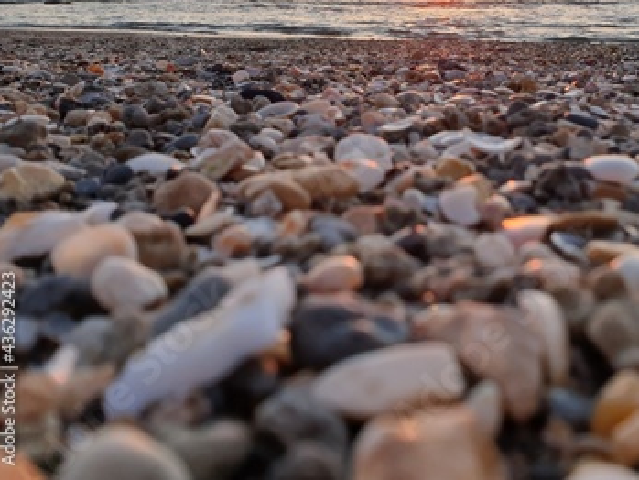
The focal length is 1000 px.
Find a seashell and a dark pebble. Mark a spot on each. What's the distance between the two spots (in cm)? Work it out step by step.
Seashell: pixel (204, 345), depth ~ 17.4 cm
Dark pebble: pixel (341, 330), depth ~ 18.2 cm
Difference in the image plane ~ 2.3 cm
Depth difference = 18.2 - 17.4 = 0.8 cm
Straight-line distance = sqrt(difference in the image plane**2 + depth difference**2) = sqrt(2.3**2 + 0.8**2) = 2.4 cm
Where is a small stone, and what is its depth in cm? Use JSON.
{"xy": [390, 380], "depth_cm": 16.8}
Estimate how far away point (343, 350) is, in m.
0.179
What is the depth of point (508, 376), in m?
0.172
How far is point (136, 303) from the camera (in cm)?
20.7
